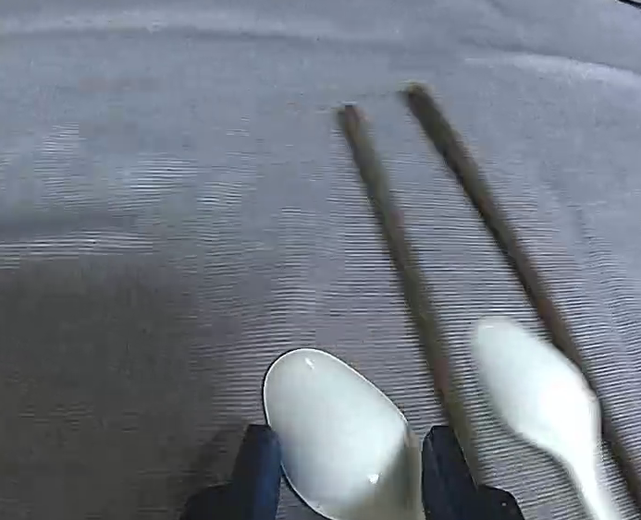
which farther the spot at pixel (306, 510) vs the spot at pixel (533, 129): The spot at pixel (533, 129).
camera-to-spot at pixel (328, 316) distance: 14.8cm.
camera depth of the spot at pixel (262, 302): 14.6cm.
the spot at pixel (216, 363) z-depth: 13.4cm.
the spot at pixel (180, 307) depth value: 14.0cm.
